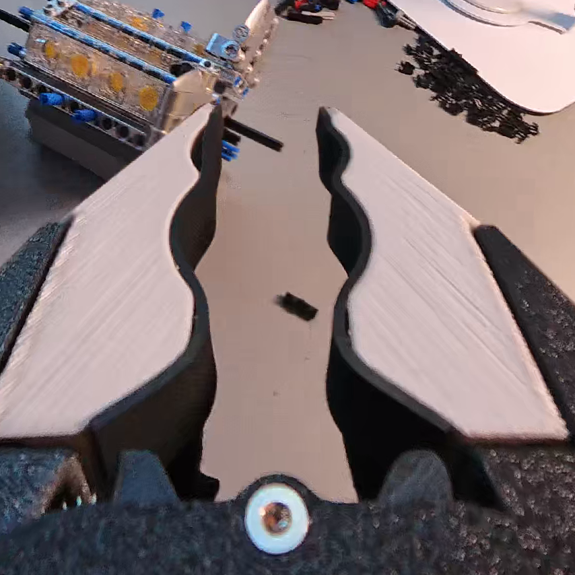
What's the range from the camera to point (525,522)? (in cm) Number only. -> 6.2
Estimate the distance between the camera and point (284,75). (in cm) Number only. -> 30.7
Can you tell how far point (42,566) is from the camera? (in cm) Number only. -> 5.5
Estimate how far from the lens point (362,282) is. (in cm) Number only. -> 8.6
Checking: how far is point (362,282) from point (525,522)? (in cm) Number only. -> 3.6
